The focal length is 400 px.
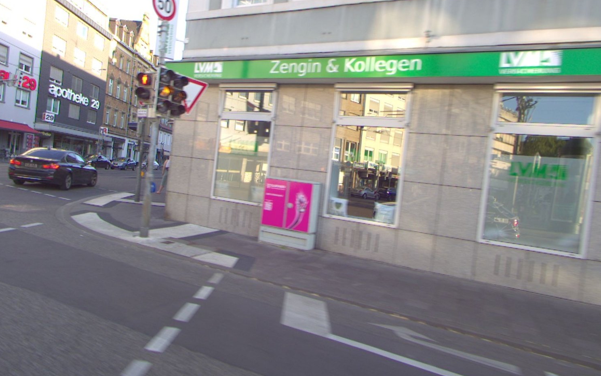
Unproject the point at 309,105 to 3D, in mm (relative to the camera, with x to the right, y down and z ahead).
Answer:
(177, -1642, 8311)

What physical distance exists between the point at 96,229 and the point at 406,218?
6.08 metres

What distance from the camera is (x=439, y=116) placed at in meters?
7.33

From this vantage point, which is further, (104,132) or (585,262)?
(104,132)

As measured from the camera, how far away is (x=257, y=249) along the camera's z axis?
300 inches

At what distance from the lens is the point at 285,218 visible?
26.5 ft

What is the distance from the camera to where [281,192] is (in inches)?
322

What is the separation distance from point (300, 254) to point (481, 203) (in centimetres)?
328

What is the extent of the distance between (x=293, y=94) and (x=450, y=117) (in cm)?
312

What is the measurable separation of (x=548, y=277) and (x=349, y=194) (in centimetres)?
684

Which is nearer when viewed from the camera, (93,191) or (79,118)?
(93,191)

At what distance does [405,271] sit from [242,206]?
12.1 ft

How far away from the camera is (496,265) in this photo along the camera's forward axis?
22.8 feet

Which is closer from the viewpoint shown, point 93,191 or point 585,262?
point 585,262

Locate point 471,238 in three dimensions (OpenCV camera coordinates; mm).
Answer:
(2917, 833, 7095)

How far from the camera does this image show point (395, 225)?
25.4ft

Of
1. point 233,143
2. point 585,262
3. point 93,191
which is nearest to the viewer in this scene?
point 585,262

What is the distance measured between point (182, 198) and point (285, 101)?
11.2 ft

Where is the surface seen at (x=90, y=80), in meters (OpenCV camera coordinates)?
(-25.44, -12.50, 46.42)

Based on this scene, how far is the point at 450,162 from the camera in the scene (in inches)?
285

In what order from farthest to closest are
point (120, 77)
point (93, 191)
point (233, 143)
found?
point (120, 77) → point (93, 191) → point (233, 143)

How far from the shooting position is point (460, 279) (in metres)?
7.15

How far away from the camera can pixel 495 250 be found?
6956 mm
